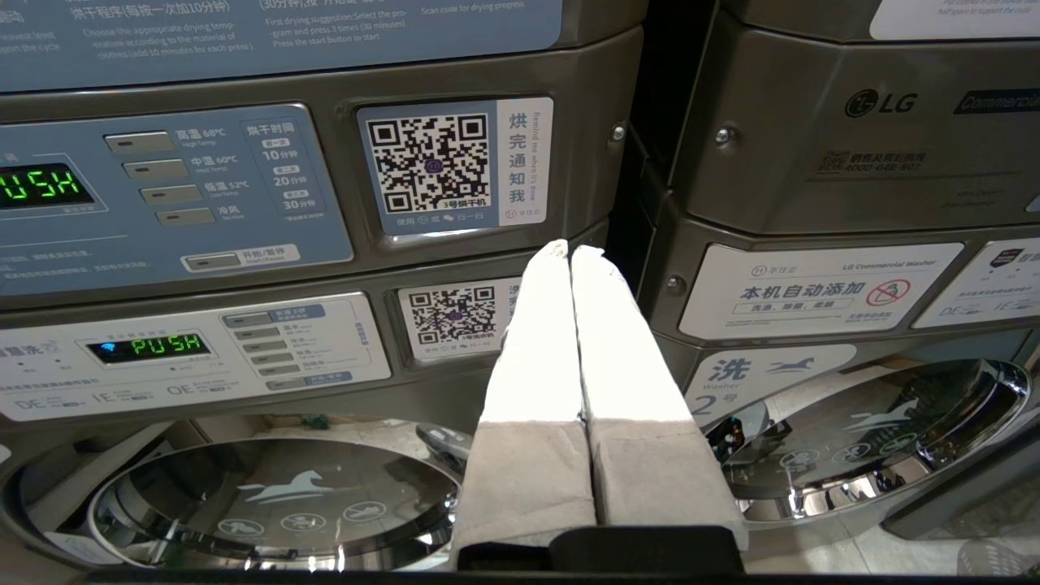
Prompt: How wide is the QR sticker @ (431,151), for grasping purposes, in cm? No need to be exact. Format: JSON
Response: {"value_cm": 6}

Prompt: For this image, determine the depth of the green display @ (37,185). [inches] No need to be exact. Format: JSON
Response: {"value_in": 10}

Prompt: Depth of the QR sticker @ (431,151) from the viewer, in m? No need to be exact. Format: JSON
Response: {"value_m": 0.29}

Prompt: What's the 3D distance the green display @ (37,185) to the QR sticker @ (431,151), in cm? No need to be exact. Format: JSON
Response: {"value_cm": 19}

